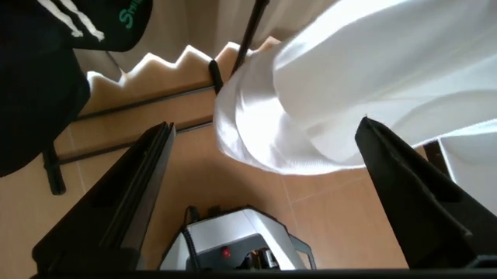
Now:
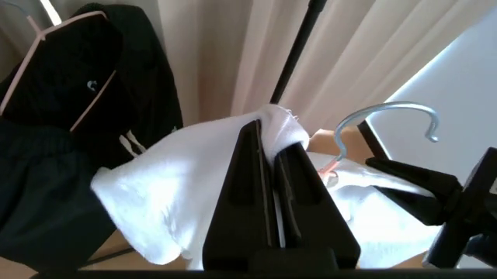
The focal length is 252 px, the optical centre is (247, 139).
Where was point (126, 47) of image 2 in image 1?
out of view
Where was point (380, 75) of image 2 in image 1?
out of view
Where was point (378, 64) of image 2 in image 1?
out of view
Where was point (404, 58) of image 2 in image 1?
out of view
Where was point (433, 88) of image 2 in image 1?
out of view
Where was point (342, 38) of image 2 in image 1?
out of view
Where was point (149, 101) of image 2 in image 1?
out of view
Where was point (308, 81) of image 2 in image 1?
out of view
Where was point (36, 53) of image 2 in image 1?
out of view
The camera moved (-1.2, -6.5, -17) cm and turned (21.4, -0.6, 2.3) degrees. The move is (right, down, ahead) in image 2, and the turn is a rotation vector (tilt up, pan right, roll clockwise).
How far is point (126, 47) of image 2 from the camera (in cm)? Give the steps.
In image 1: out of view, so can't triangulate
Estimated depth ≈ 40.7 cm
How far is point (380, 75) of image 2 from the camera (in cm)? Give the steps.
In image 1: out of view, so can't triangulate
Estimated depth ≈ 100.8 cm
